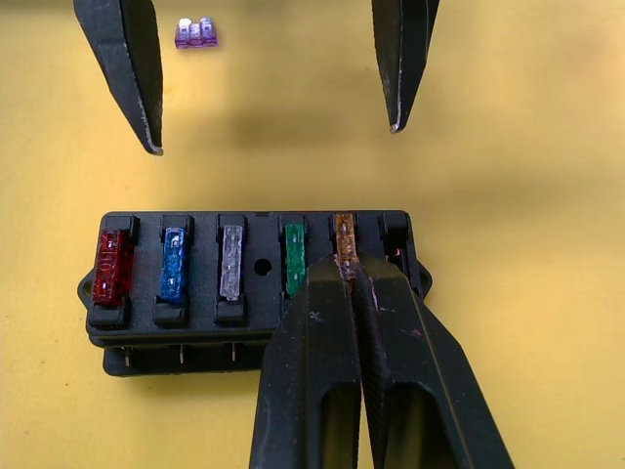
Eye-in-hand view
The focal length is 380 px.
measured depth of the amber fuse at (x=344, y=243): 4.1 inches
measured depth of the fuse box at (x=256, y=283): 4.0 inches
measured depth of point (x=286, y=378): 2.4 inches
measured depth of point (x=69, y=346): 4.6 inches
measured depth of point (x=282, y=271): 4.1 inches
measured depth of point (x=412, y=63): 4.2 inches
the fuse box at (x=256, y=283) → the amber fuse at (x=344, y=243) length: 1.0 inches
depth to point (x=148, y=180): 5.5 inches
